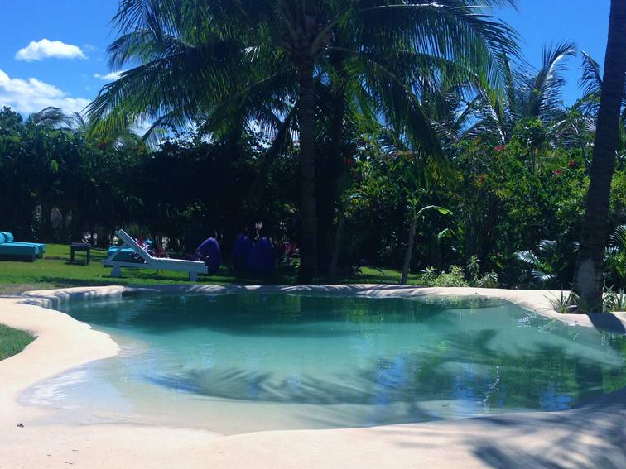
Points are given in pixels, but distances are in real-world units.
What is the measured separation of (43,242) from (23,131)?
13.8 ft

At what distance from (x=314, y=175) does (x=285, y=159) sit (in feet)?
12.7

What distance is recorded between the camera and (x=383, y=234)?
21716mm

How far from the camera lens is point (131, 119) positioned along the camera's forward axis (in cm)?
1566

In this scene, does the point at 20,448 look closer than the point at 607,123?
Yes

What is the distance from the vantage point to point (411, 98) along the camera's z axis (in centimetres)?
1494

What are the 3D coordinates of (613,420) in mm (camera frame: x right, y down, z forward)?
(2046, 1270, 4767)

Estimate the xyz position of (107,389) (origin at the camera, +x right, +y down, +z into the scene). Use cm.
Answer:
(-189, 142, 661)

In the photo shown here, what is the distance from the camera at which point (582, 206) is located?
45.9ft

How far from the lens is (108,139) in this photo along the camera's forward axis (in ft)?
61.9

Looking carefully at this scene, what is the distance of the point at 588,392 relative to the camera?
23.0 feet

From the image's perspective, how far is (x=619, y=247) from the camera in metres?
13.6

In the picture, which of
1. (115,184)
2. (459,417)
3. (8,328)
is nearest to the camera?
(459,417)

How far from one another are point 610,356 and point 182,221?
17.4 meters

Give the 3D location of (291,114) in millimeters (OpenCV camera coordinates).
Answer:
(-550, -3024, 17780)

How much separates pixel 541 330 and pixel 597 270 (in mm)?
1368

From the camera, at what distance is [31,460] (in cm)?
411

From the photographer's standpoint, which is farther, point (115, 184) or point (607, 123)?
point (115, 184)

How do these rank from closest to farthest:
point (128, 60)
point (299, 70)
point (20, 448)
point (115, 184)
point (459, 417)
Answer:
point (20, 448)
point (459, 417)
point (299, 70)
point (128, 60)
point (115, 184)

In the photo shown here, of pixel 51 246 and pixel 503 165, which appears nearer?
pixel 503 165

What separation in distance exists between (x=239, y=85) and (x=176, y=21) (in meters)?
2.72

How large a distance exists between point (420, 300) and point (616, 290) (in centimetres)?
386

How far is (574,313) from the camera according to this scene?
35.7 feet
